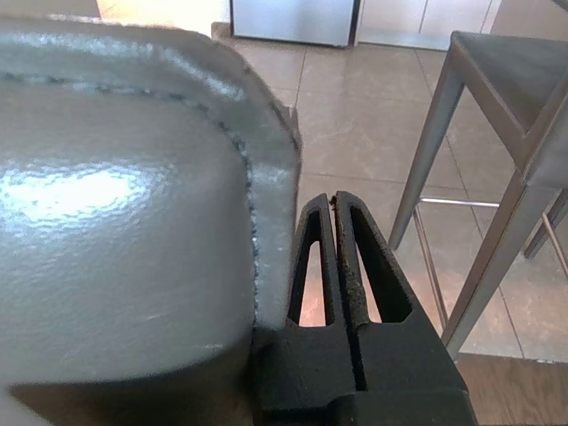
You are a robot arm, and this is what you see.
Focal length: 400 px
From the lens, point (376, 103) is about 1.8m away.
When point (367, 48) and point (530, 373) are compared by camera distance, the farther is point (367, 48).
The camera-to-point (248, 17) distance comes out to 2.2m.
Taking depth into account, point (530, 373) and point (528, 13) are 1.7m apart.
